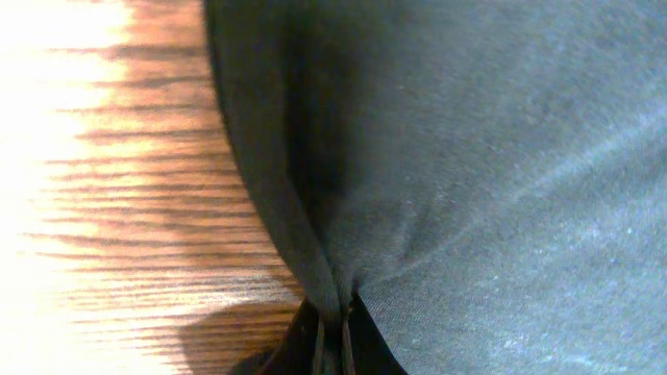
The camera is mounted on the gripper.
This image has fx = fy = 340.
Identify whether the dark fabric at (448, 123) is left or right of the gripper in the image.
Confirmed: right.
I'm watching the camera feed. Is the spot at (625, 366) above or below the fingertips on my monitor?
The spot at (625, 366) appears below the fingertips in the image.
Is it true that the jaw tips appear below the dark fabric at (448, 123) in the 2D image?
Yes.
